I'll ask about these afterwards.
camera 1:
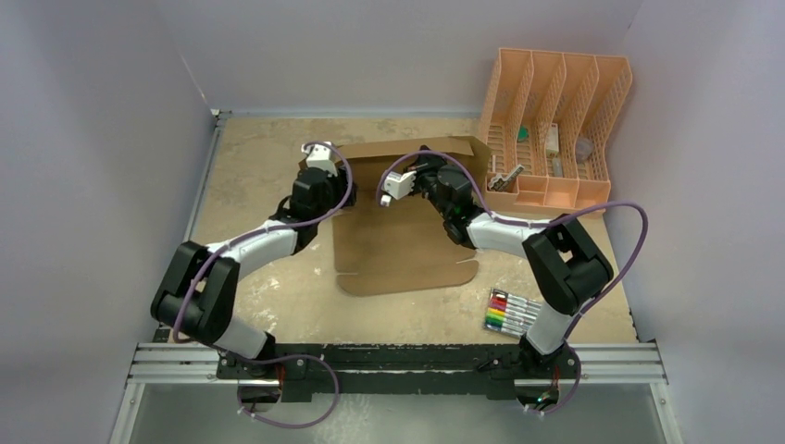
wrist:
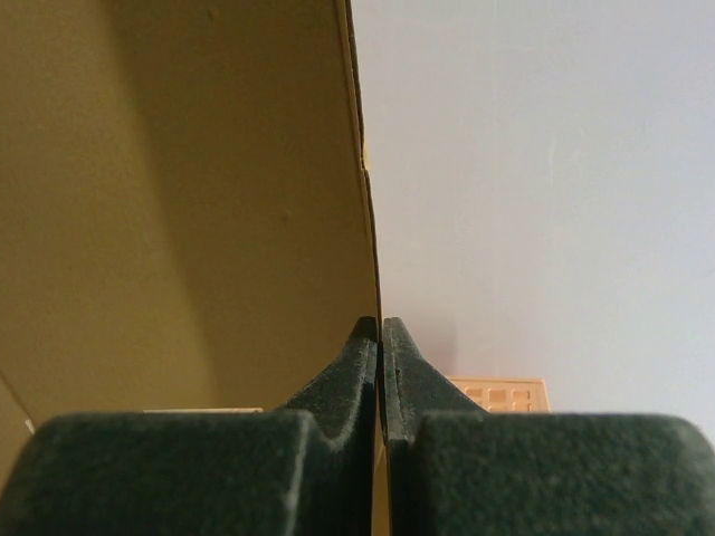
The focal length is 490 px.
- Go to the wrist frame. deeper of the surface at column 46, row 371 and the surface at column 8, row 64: surface at column 46, row 371
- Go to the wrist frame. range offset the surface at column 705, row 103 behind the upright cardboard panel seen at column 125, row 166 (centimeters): 19
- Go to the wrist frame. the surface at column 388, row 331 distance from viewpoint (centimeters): 13
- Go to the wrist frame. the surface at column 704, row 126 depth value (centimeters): 38
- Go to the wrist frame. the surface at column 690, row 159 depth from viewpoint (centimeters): 39
